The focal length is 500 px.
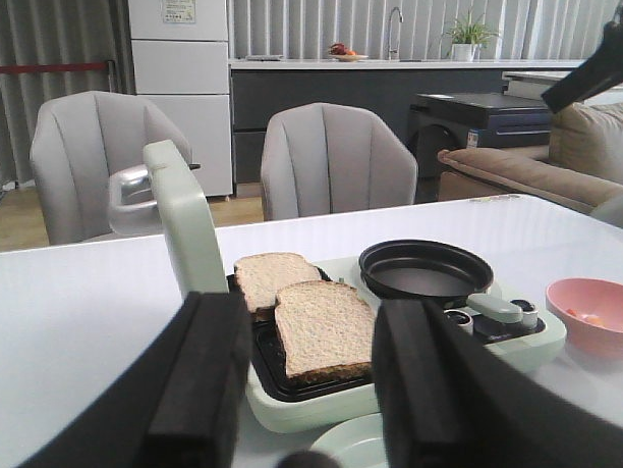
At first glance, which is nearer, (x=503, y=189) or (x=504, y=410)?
(x=504, y=410)

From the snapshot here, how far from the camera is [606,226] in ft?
3.302

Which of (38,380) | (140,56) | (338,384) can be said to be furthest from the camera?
(140,56)

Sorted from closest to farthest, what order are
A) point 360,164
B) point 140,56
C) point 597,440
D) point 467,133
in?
point 597,440 → point 360,164 → point 467,133 → point 140,56

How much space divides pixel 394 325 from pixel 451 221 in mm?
949

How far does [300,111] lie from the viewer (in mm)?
1487

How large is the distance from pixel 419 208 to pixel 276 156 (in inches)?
19.11

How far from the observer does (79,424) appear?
0.234ft

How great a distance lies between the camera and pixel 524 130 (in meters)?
2.324

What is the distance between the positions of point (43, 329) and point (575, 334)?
24.81 inches

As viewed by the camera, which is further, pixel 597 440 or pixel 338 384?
pixel 338 384

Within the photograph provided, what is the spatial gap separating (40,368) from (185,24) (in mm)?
2863

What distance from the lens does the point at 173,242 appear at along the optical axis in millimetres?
343

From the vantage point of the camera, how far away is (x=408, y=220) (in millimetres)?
1014

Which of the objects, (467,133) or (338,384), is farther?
(467,133)

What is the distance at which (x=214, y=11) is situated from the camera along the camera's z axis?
3012 mm

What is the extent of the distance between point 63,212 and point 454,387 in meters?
1.652

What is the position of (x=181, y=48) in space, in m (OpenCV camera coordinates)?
(-0.799, -1.141, 3.045)

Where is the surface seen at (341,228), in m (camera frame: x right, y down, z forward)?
(0.058, -0.010, 0.963)

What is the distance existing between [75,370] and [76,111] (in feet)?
4.175

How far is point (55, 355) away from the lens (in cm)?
58.1

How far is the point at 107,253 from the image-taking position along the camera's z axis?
83.9cm

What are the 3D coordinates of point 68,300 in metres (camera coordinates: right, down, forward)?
(-0.333, 0.090, 0.695)
